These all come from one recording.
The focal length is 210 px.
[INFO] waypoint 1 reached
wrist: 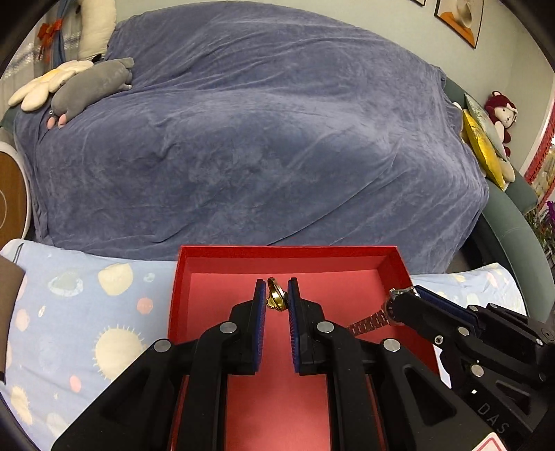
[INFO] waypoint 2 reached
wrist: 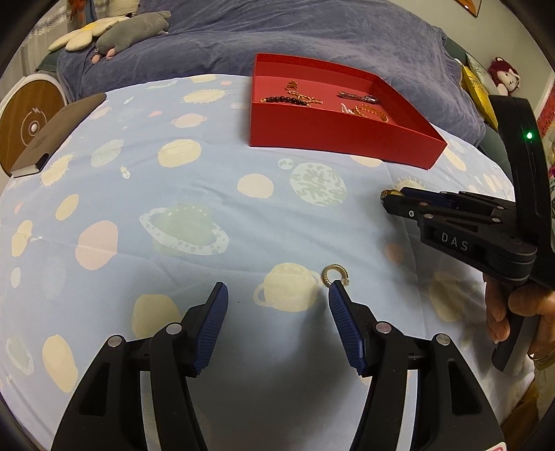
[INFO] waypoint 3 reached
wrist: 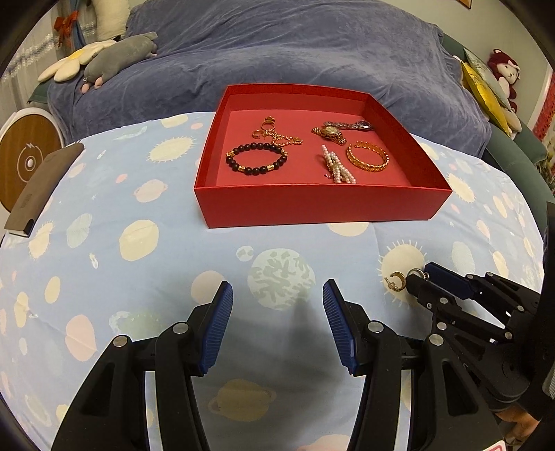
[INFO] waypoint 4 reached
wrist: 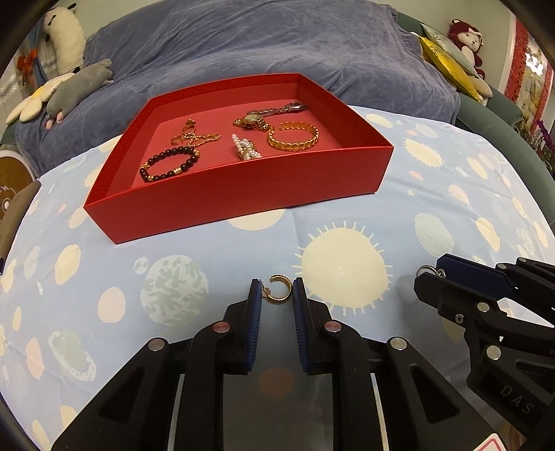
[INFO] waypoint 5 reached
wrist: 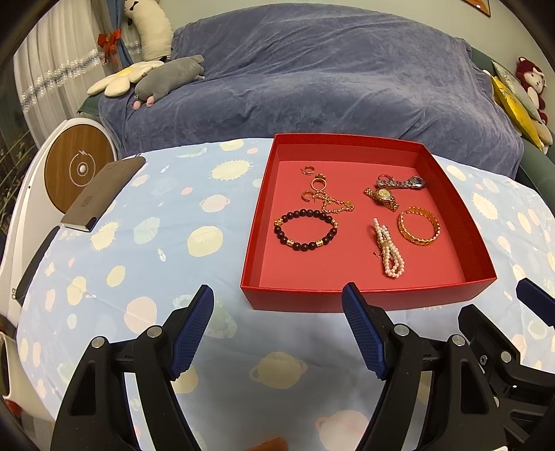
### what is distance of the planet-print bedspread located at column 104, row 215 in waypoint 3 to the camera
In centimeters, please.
Maybe 18.3 cm.

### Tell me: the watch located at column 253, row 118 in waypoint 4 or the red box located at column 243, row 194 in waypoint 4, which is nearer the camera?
The red box, it seems.

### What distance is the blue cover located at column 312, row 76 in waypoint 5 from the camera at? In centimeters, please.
73.3 cm or so.

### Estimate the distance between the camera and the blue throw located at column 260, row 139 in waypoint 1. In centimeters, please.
Approximately 53.3 cm.

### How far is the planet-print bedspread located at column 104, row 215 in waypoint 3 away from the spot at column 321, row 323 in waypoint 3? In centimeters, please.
Around 24.6 cm, point to point.

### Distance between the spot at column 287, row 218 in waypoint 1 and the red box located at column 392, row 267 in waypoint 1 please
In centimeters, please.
Straight line: 44.3 cm.

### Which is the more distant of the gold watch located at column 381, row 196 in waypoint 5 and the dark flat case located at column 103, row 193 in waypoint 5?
The dark flat case is the more distant one.

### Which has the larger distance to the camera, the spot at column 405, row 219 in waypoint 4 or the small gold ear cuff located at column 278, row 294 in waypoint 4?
The spot at column 405, row 219 in waypoint 4.

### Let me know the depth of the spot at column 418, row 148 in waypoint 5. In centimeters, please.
It's roughly 27.4 cm from the lens.

